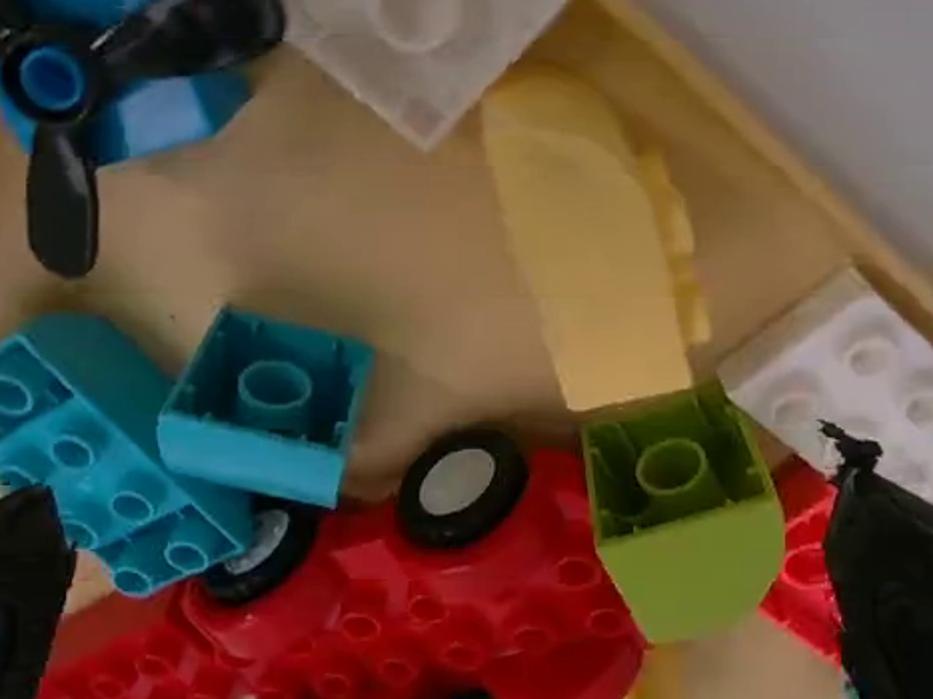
Reading the picture like a line of English text, which of the blue brick at column 262, row 408 or the wheel at column 462, row 484 would you reach last?
Answer: the wheel
Trimming the picture from its left side, which would disappear sooner: the wheel at column 462, row 484 or the blue brick at column 262, row 408?
Answer: the blue brick
Treated as a south-up map, would the blue brick at column 262, row 408 lie to the north of the yellow block at column 596, row 214?
Answer: yes
With y measured upward from the image's bottom edge, which of the yellow block at column 596, row 214 or the wheel at column 462, row 484 comes first when sorting by y descending?
Answer: the yellow block
